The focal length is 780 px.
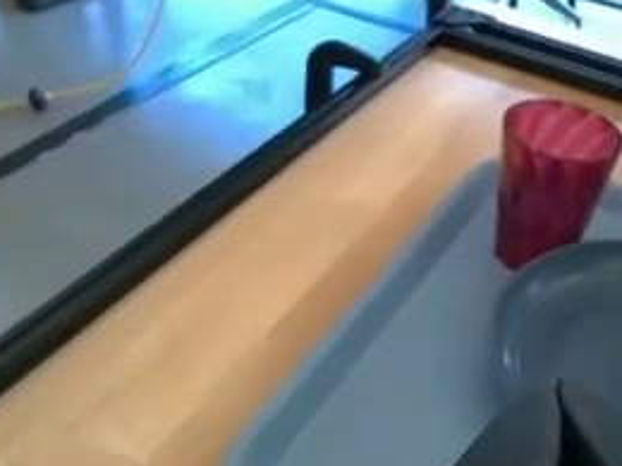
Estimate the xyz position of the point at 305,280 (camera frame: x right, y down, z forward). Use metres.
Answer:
(-0.002, 0.035, 0.562)

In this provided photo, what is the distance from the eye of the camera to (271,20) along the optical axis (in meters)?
3.041

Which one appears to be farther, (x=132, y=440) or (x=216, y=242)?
(x=216, y=242)

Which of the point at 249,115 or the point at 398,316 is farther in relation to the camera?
the point at 249,115

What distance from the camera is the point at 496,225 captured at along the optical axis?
1.922 feet

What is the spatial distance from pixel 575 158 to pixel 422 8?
113.63 inches

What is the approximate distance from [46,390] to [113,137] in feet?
6.286

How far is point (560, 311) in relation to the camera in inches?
20.58

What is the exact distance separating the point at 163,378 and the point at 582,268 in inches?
11.66

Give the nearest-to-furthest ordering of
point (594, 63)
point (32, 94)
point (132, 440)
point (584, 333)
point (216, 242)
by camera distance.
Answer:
1. point (132, 440)
2. point (584, 333)
3. point (216, 242)
4. point (594, 63)
5. point (32, 94)

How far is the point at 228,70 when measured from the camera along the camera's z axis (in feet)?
8.798

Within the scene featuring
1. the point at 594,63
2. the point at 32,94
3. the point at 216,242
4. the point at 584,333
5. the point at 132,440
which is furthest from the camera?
the point at 32,94

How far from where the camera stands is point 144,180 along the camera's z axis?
216.5 centimetres

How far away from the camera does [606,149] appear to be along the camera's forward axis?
534 millimetres

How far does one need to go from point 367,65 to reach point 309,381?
42.5 cm

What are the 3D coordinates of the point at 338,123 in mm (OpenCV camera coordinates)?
(29, -102, 744)

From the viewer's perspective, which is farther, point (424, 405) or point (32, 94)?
point (32, 94)

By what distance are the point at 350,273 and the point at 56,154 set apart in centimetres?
181.8

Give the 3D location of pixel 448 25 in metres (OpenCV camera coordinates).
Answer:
(0.165, -0.247, 0.924)

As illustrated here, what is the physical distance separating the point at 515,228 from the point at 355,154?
0.627 feet

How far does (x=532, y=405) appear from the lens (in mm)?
91

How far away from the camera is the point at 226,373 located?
1.603 ft

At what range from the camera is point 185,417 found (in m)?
0.460
